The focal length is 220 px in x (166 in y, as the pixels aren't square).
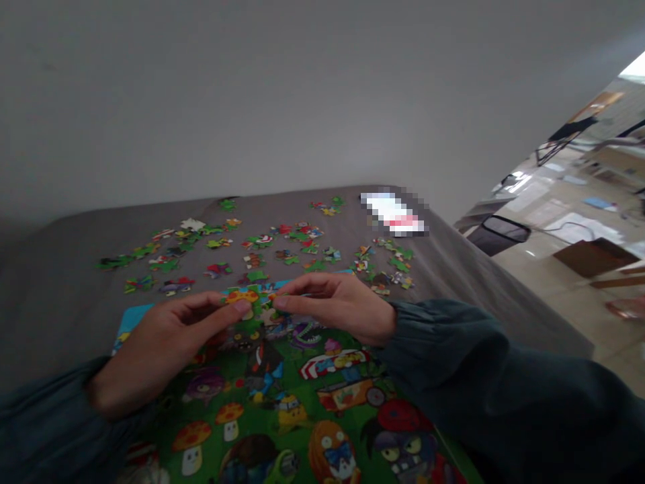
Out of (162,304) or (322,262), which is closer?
(162,304)

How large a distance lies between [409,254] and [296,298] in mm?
253

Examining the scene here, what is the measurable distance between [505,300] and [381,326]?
0.260 meters

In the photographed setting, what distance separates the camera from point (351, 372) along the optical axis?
23.0 cm

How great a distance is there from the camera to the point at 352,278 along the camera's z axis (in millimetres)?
223

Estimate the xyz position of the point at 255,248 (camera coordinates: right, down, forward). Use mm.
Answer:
(-108, 15, 340)

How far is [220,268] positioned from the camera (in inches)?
11.99

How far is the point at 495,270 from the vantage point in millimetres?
371

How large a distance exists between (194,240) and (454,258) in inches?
17.14

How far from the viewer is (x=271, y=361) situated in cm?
22.5

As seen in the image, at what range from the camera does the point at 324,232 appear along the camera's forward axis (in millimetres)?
387

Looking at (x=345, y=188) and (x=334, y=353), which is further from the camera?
(x=345, y=188)

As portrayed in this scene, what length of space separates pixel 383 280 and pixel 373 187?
0.302 metres

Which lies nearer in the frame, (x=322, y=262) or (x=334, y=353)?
(x=334, y=353)

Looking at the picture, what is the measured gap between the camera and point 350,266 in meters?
0.341

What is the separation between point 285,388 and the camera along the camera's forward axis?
0.211m

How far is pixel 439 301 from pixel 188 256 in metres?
0.337

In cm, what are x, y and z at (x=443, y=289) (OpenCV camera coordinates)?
(18.0, 9.6, 33.0)

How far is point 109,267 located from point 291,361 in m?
0.293

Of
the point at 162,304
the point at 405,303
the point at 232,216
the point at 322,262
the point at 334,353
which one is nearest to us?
the point at 162,304

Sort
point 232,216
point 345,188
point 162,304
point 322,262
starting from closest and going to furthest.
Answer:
point 162,304
point 322,262
point 232,216
point 345,188

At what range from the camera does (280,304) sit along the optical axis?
199 mm

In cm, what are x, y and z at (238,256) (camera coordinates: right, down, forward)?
(-13.0, 2.9, 32.6)
